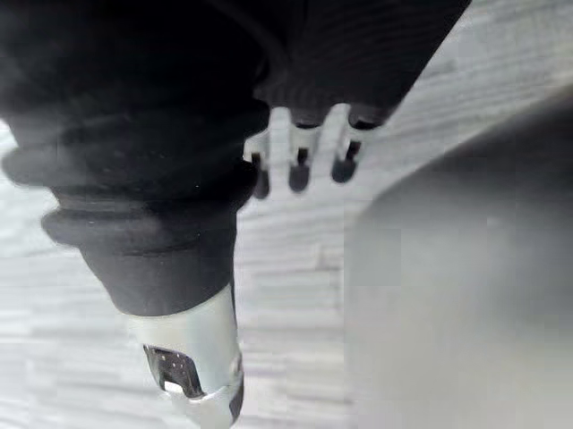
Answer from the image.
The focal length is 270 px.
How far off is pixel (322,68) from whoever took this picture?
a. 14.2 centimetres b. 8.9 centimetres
b.
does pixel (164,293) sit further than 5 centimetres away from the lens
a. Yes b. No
a.
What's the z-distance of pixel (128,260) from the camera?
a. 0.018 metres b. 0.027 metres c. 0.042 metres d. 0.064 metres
d.
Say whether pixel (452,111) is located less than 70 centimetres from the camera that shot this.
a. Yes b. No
a.
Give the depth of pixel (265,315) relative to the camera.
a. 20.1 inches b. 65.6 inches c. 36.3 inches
a.
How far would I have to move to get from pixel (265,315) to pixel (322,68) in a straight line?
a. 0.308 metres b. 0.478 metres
b.
